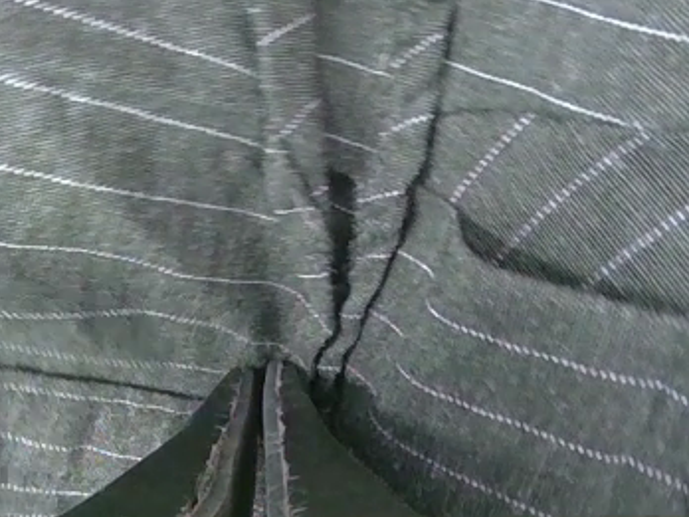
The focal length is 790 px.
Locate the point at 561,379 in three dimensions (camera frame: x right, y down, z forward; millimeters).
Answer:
(30, 17, 112)

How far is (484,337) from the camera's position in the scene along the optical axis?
11.7 cm

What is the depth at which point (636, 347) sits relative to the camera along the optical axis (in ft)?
0.353

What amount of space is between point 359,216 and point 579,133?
3.6 centimetres

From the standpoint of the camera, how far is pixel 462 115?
0.123 meters

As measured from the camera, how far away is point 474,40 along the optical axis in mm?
121

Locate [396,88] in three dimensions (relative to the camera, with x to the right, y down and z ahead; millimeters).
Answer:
(8, -27, 125)

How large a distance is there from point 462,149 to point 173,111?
0.155ft

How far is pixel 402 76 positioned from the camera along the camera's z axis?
0.124 m

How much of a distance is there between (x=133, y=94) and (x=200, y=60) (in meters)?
0.012

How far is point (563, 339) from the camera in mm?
112

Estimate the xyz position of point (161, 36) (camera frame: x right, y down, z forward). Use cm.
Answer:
(-3.0, -3.6, 12.6)

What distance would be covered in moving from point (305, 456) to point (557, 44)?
68mm

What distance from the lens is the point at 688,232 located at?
0.352ft

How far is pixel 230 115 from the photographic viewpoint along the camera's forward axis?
12.8 cm

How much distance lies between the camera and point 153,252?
0.437 ft

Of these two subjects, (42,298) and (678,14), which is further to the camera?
(42,298)

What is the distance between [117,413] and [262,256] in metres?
0.040

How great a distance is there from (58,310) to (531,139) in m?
0.085
